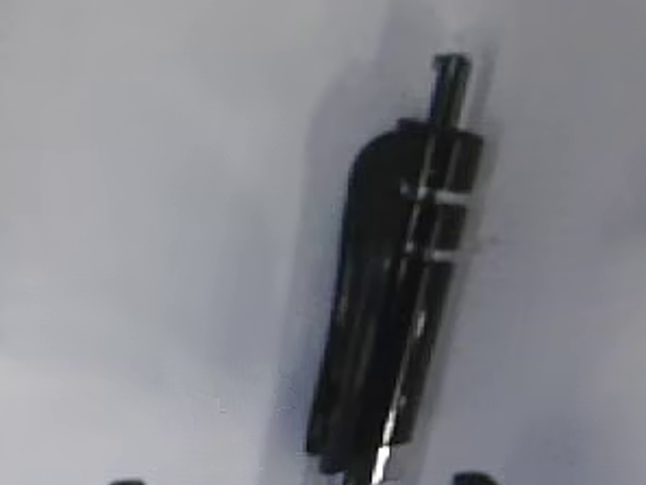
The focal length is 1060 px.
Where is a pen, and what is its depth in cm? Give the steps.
Location: (414, 179)
Opposite edges: (307, 442), (403, 462)
Size in pixels = √((403 - 307)² + (462 - 442)²) = 98 px
True size ≈ 1.3 cm
Distance = focal length × true size / size in pixels = 1060 × 1.3 / 98 = 14.1 cm
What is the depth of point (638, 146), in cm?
13.8
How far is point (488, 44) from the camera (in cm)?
13.8
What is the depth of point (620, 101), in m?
0.138
